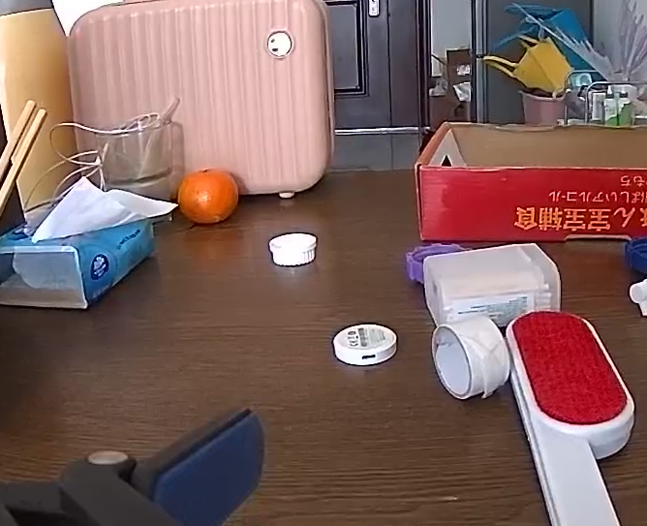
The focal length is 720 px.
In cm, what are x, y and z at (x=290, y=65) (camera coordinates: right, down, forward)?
(-4.1, -21.1, 76.4)

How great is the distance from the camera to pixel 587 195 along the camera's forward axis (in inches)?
23.51

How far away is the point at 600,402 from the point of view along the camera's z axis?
1.087 ft

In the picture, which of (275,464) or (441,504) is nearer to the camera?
(441,504)

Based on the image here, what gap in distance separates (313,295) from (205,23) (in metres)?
0.360

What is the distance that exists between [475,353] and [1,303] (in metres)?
0.422

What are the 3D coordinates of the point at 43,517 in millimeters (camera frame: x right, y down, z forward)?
(-40, 34, 90)

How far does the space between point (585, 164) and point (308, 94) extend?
0.331m

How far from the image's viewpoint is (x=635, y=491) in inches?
11.98

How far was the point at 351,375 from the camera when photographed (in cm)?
44.2

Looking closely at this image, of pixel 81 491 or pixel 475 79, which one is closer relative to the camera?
pixel 81 491

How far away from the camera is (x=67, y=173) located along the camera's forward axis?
2.763ft

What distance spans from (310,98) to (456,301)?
0.386 meters

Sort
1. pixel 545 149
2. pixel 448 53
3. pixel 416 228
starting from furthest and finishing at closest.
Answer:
pixel 448 53, pixel 545 149, pixel 416 228

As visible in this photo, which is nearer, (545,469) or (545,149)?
(545,469)

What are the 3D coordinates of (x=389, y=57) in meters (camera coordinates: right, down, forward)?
(0.433, -1.432, 4.926)

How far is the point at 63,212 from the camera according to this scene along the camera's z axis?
561mm

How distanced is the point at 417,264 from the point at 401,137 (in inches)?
171.46

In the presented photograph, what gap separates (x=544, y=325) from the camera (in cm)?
41.3

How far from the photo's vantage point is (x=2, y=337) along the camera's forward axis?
21.04 inches

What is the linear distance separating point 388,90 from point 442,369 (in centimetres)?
478.5

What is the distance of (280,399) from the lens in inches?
16.68

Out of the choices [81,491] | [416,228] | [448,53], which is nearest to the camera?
[81,491]
